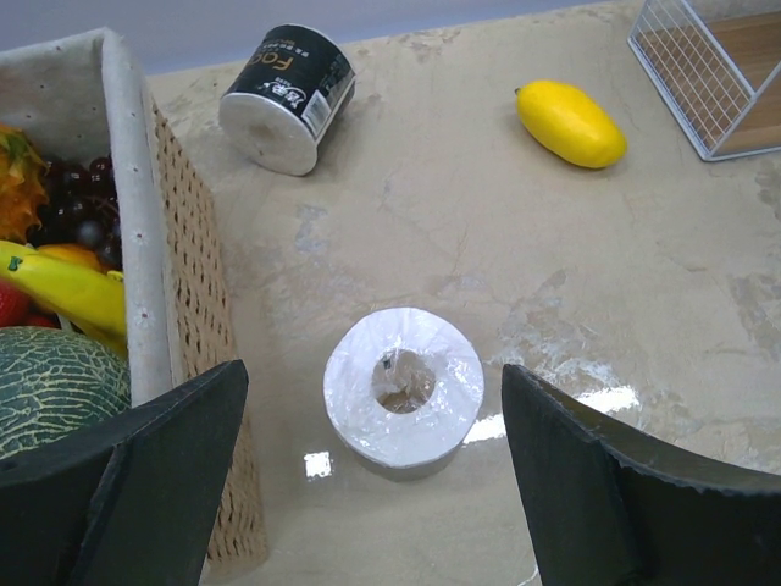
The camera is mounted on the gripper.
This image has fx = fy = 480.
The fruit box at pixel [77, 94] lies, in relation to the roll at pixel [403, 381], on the left side of it in the image.
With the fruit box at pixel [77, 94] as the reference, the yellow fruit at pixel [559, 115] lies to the right in the picture.
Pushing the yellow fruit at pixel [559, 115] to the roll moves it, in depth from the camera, closer
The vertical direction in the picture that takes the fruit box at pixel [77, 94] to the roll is down.
